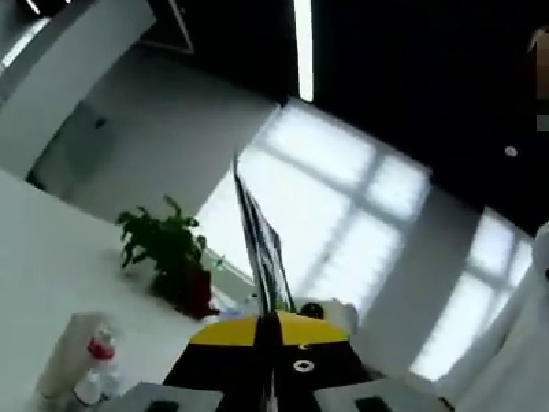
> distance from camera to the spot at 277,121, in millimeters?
2950
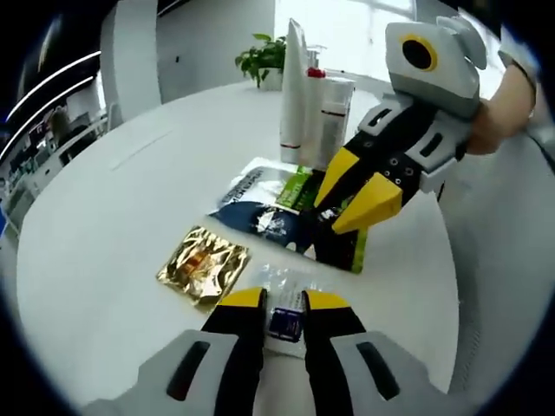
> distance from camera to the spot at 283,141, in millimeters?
218
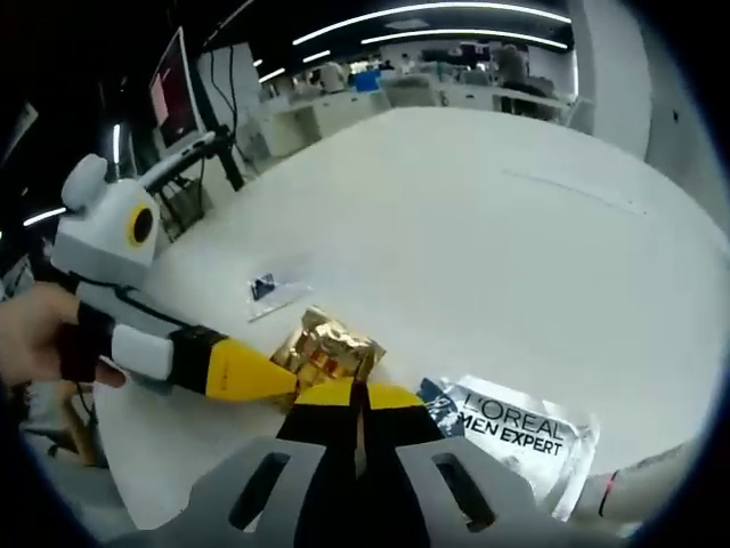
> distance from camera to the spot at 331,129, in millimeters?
2318
